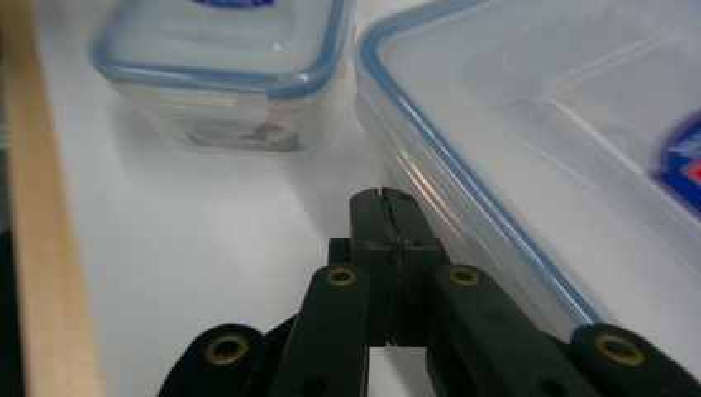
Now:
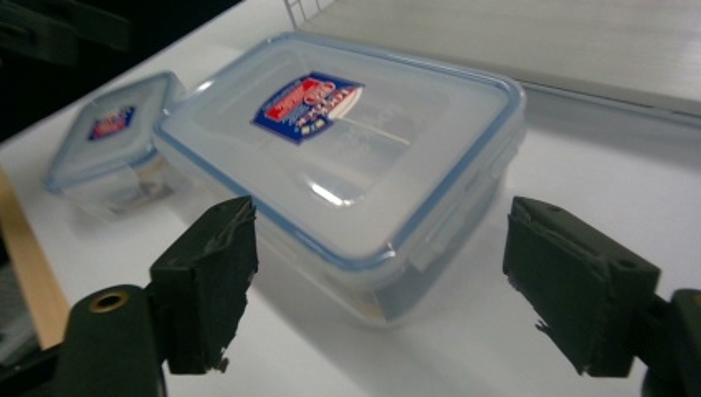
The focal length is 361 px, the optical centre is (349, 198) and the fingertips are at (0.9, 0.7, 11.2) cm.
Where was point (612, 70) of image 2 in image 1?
out of view
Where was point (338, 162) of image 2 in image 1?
out of view
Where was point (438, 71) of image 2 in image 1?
out of view
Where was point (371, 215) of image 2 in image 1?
out of view
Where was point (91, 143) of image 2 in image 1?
[200, 9]
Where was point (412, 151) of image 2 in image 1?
out of view
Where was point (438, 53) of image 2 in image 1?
out of view
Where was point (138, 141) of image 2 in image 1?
[287, 47]
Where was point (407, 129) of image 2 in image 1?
out of view
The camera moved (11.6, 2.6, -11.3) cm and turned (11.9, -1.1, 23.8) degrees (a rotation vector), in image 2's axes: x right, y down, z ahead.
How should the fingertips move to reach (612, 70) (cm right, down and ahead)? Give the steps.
Match in image 1: out of view, so can't triangulate
Estimated depth ≈ 23.2 cm
Right of the camera ≈ 17.1 cm
Down from the camera ≈ -8.3 cm
Offset = (right, down, depth) - fingertips = (17.1, -8.3, 23.2) - (0.9, 0.7, 11.2) = (16.2, -9.0, 12.0) cm
Is that point where the fingertips would close? no
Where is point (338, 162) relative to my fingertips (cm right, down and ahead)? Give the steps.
Match in image 1: out of view, so can't triangulate
Estimated depth ≈ 15.6 cm
Right of the camera = (x - centre x) × depth / focal length = (338 - 349) × 15.6 / 361 = -0.5 cm
Down from the camera = (y - centre y) × depth / focal length = (162 - 198) × 15.6 / 361 = -1.6 cm
Offset = (right, down, depth) - fingertips = (-0.5, -1.6, 15.6) - (0.9, 0.7, 11.2) = (-1.4, -2.3, 4.4) cm
Is that point where the fingertips would close? no
